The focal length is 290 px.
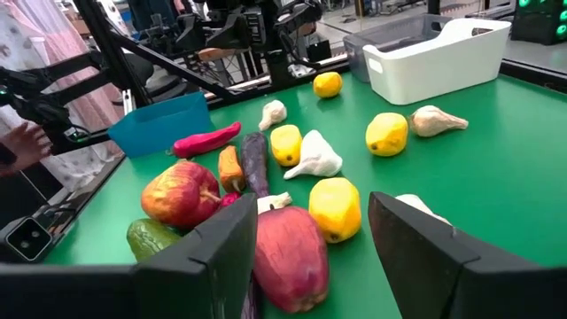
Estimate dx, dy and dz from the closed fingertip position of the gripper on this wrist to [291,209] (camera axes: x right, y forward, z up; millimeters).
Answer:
(-3, 128, -24)

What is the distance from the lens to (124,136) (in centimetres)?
57.9

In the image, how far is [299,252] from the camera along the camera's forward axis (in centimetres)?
20.3

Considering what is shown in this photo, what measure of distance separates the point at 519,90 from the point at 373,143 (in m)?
0.26

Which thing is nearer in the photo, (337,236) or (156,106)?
(337,236)

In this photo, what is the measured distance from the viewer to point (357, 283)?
0.755ft

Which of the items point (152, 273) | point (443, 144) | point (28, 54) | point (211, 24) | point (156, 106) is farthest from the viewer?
point (28, 54)

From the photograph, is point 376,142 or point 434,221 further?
point 376,142

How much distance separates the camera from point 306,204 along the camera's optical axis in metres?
0.33

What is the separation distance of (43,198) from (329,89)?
2880 millimetres

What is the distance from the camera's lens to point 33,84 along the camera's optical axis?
691 millimetres

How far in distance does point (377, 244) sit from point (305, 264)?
0.11m

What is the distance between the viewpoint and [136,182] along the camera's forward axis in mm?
493

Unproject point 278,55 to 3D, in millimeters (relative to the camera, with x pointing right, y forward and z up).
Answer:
(-9, 687, 245)

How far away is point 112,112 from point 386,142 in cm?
347.9

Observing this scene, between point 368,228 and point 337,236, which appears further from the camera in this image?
point 368,228

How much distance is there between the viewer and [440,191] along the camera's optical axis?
0.959 ft

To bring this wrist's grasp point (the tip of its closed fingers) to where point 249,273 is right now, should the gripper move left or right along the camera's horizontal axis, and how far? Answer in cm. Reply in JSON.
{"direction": "left", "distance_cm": 2.1}

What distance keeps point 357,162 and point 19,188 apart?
2.91m

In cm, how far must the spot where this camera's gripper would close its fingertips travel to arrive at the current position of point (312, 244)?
10.7

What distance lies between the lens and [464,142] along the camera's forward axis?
1.156ft

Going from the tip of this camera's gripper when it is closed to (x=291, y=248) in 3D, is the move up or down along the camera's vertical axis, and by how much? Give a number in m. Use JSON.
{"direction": "down", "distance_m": 0.046}

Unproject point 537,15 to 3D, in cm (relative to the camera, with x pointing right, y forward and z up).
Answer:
(238.5, 267.5, 133.2)

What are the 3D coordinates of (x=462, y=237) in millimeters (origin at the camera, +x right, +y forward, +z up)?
(43, 68, -19)

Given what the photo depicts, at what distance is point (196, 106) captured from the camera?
588 mm

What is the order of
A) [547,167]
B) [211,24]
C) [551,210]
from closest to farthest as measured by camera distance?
[551,210], [547,167], [211,24]

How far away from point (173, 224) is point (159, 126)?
1.060 feet
